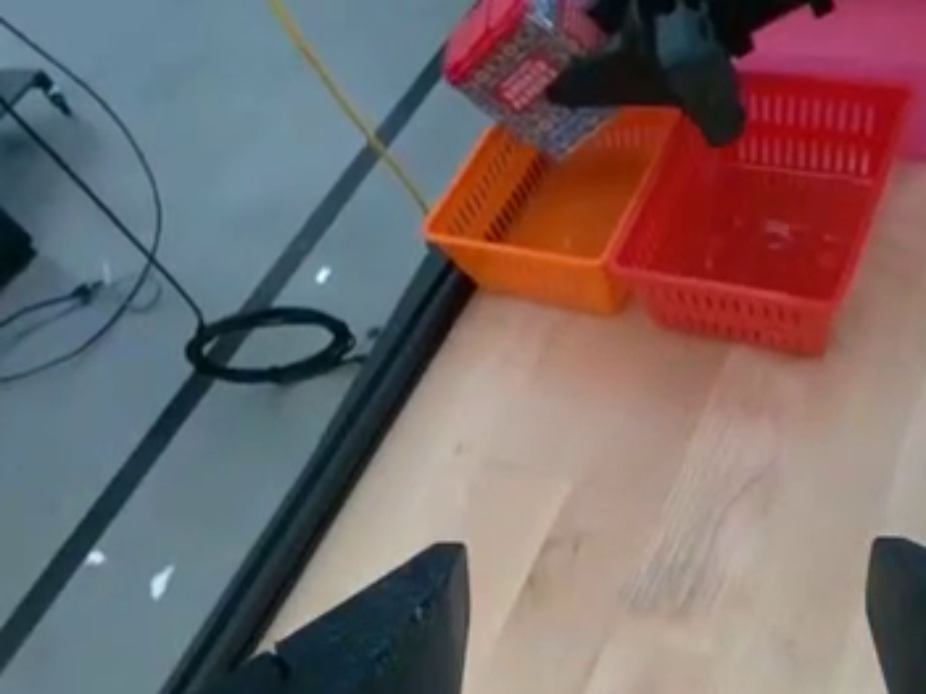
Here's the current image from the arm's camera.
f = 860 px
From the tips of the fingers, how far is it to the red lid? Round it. 38 centimeters
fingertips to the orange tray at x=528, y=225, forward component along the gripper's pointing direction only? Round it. 42 centimeters
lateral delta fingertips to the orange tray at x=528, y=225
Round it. left by 4 centimeters
